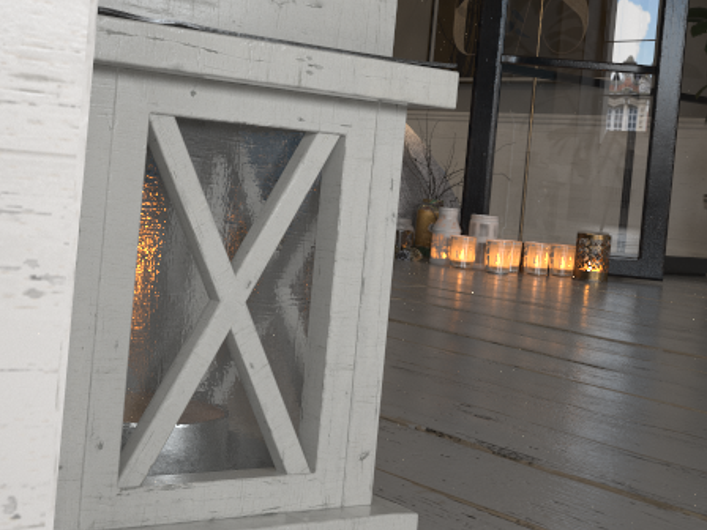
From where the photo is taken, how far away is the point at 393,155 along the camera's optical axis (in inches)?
36.6

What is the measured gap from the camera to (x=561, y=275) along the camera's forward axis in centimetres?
421

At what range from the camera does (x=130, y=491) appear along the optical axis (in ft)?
2.74

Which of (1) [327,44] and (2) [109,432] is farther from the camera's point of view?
(1) [327,44]

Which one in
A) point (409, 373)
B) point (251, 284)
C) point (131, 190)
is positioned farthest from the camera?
point (409, 373)

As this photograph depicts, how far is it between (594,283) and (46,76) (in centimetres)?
363

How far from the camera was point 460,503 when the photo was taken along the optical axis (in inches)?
43.1

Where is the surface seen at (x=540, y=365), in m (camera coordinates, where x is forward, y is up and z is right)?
(2.02, -0.14, 0.27)

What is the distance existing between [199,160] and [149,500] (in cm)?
21

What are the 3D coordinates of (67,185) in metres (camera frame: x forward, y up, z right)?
(0.57, 0.03, -0.12)

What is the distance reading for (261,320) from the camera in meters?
0.91

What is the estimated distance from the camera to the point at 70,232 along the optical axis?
1.88 ft

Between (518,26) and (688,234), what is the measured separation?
3.83 feet

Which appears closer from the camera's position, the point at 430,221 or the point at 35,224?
the point at 35,224

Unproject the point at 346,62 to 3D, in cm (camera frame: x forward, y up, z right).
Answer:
(87, 13, 0)

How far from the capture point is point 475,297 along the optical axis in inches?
125

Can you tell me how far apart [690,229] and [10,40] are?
184 inches

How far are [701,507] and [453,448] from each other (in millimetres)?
256

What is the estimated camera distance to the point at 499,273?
13.4 ft

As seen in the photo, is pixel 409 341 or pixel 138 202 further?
pixel 409 341

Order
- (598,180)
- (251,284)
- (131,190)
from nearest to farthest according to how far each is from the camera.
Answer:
(131,190)
(251,284)
(598,180)

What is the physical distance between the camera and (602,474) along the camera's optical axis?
1254mm

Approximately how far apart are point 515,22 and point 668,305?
50.0 inches
